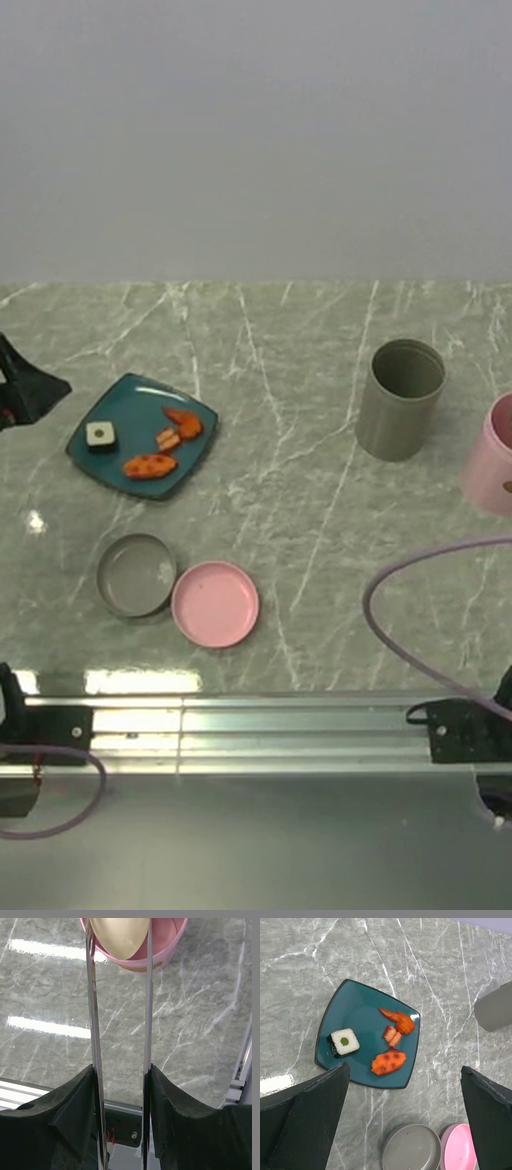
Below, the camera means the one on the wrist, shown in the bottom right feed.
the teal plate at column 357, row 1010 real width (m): 0.189
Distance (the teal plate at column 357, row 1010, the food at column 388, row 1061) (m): 0.114
